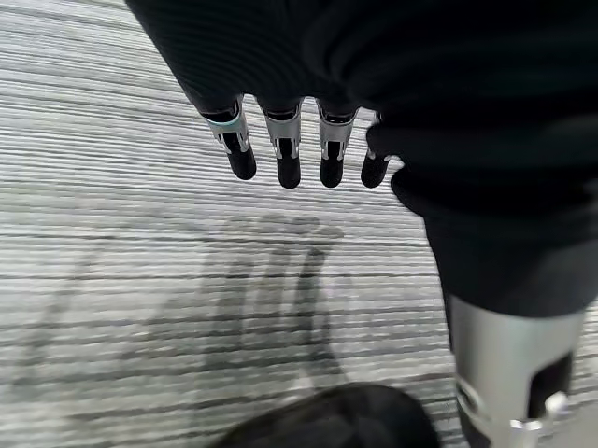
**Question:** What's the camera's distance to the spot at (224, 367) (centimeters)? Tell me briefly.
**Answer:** The range from the camera to the spot at (224, 367) is 14.7 centimeters.

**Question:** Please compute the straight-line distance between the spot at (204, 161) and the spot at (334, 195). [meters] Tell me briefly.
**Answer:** The distance separating the spot at (204, 161) and the spot at (334, 195) is roughly 0.097 meters.

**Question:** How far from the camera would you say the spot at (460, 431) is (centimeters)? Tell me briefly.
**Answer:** Relative to the camera, the spot at (460, 431) sits at a depth of 16.0 centimeters.

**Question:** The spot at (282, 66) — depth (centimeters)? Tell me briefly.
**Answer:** The spot at (282, 66) lies at roughly 7.3 centimeters from the camera.

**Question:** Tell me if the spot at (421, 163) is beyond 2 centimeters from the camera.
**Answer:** Yes

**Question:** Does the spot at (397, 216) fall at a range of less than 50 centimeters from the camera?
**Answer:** Yes

